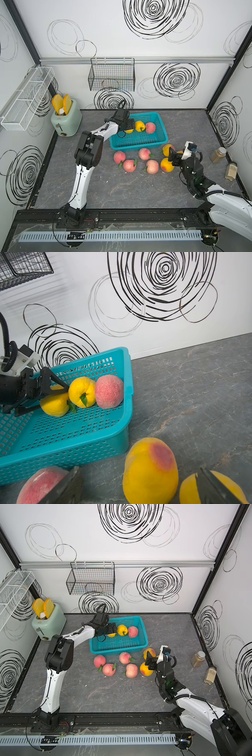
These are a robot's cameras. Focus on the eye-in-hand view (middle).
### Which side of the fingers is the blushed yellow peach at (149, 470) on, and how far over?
Right 0.010 meters

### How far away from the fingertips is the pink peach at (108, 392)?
Around 0.240 meters

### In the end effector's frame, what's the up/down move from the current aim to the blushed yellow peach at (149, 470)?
Down 0.075 meters

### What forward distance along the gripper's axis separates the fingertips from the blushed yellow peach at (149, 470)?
Around 0.039 meters

